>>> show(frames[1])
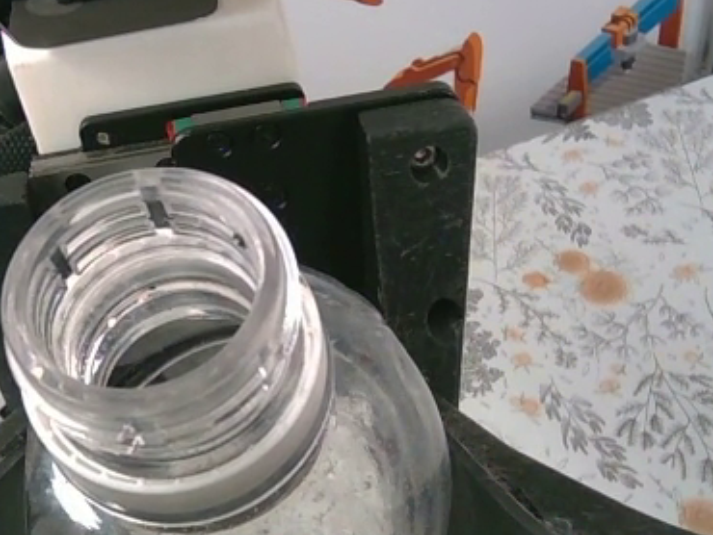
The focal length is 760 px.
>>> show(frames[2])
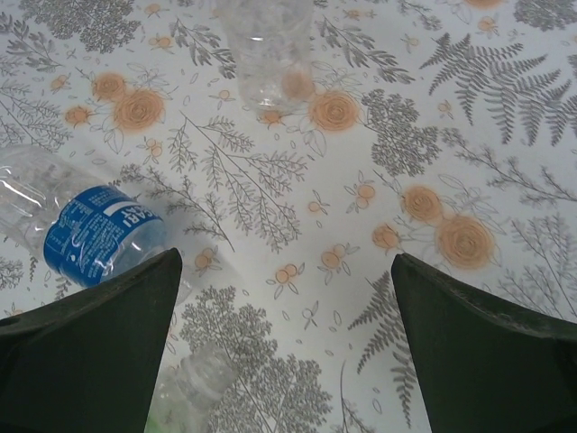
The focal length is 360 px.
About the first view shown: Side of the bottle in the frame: left.
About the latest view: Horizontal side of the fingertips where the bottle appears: left
